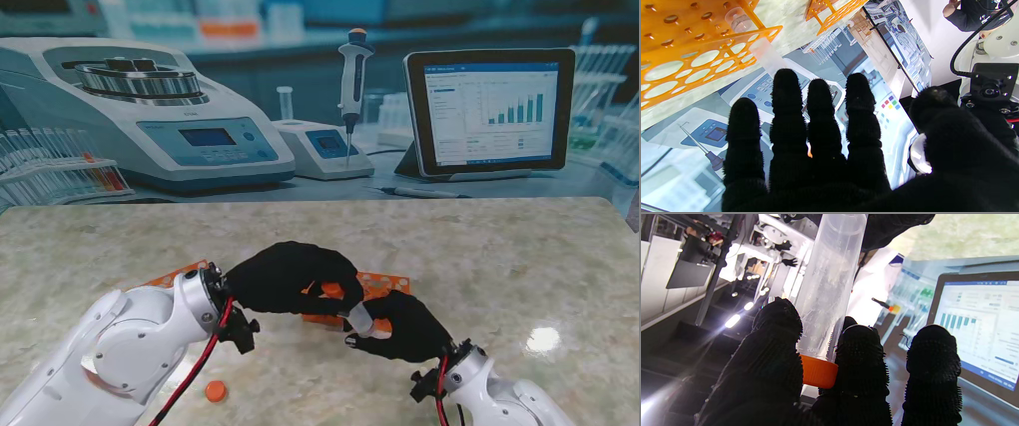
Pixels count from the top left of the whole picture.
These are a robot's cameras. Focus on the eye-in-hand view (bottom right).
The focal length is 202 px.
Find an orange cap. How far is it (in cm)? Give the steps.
Location: (817, 372)
Opposite edges: (813, 386), (819, 359)
Apparent size = √((819 − 813)² + (386 − 359)²) = 28 px
Physical size ≈ 1.6 cm
Distance from the camera = focal length × physical size ÷ apparent size = 202 × 1.6 ÷ 28 = 11.5 cm
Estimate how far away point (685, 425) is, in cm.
276.9
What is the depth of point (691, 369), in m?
3.876
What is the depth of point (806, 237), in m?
1.431
